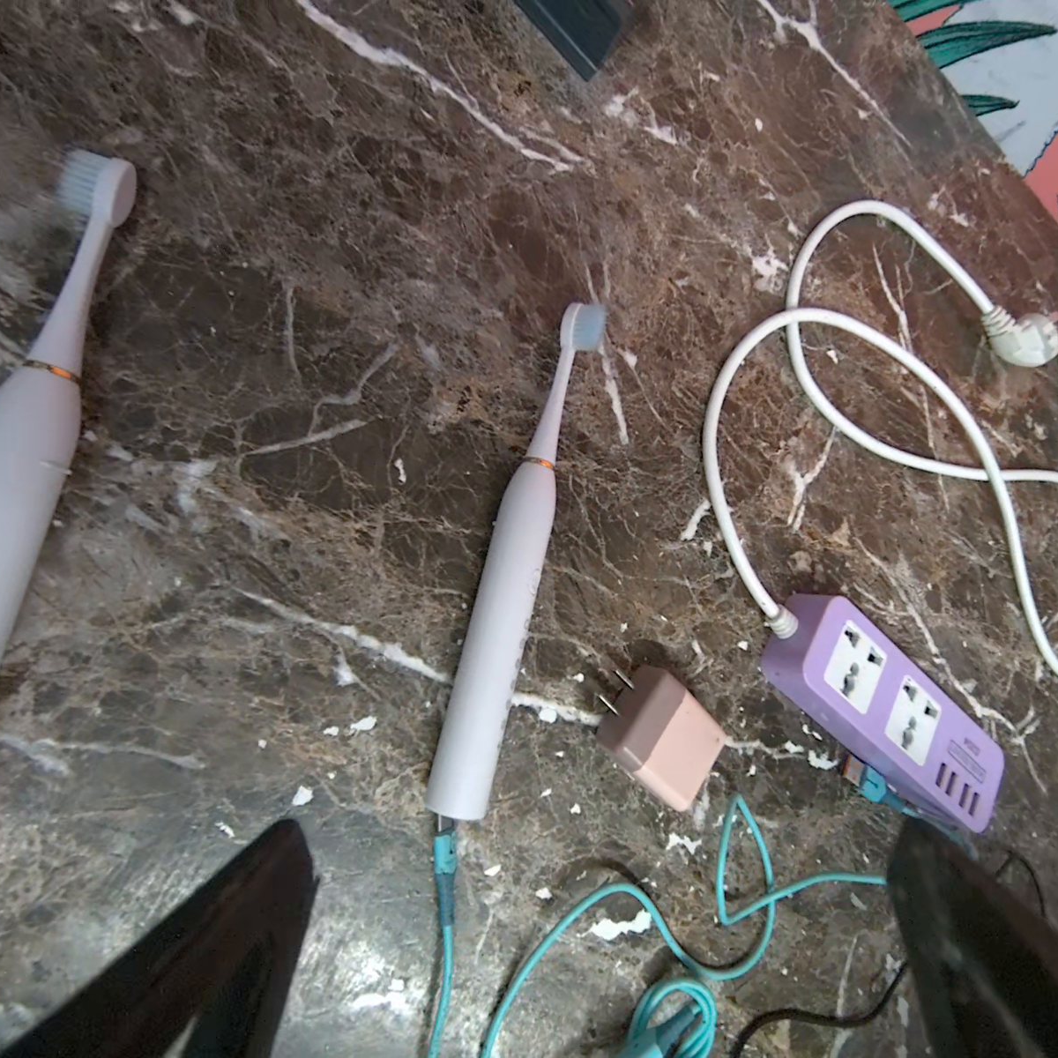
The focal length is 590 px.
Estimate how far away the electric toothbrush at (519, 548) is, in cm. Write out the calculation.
Physical size ≈ 20.9 cm
Edge pixels: (452, 818), (580, 303)
Size in pixels = √((580 − 452)² + (818 − 303)²) = 531 px
Distance from the camera = focal length × physical size / size in pixels = 590 × 20.9 / 531 = 23.2 cm
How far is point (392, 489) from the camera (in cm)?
24.7
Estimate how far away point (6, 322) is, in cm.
20.1
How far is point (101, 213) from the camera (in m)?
0.203
